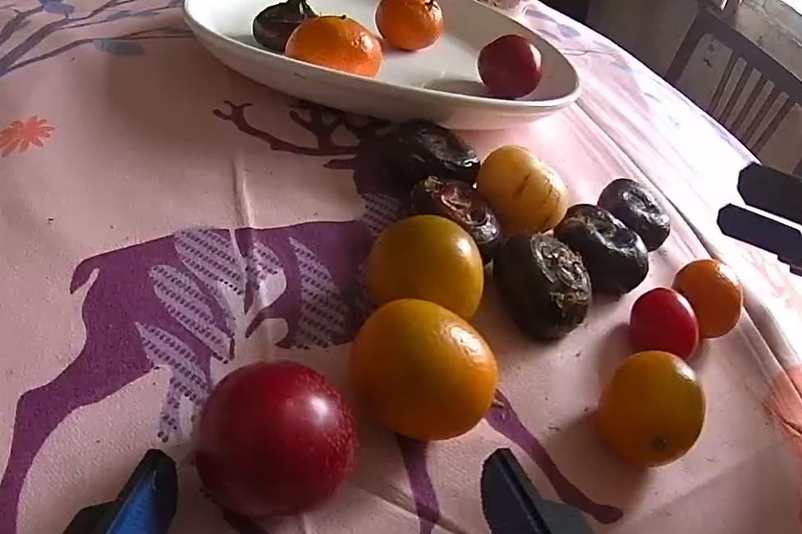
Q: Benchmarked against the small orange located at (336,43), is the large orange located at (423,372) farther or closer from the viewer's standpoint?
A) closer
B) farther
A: A
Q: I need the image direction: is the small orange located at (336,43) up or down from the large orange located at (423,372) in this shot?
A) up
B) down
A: A
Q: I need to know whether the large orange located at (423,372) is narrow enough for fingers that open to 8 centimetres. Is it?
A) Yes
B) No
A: A
